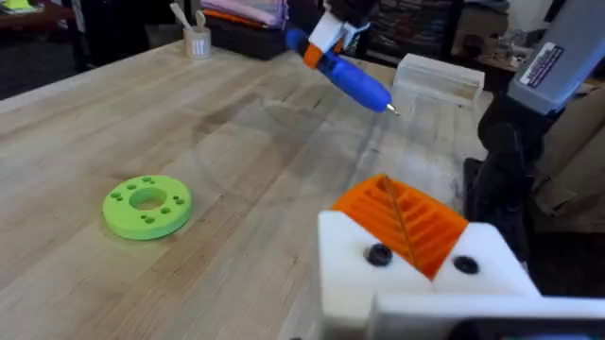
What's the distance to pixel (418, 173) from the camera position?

52.0 centimetres

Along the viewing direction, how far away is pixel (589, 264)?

137.4 centimetres

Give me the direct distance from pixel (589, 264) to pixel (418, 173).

134.8 centimetres

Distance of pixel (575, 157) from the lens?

118.0 centimetres

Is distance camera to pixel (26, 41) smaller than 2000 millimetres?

No

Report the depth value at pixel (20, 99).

54.7 centimetres

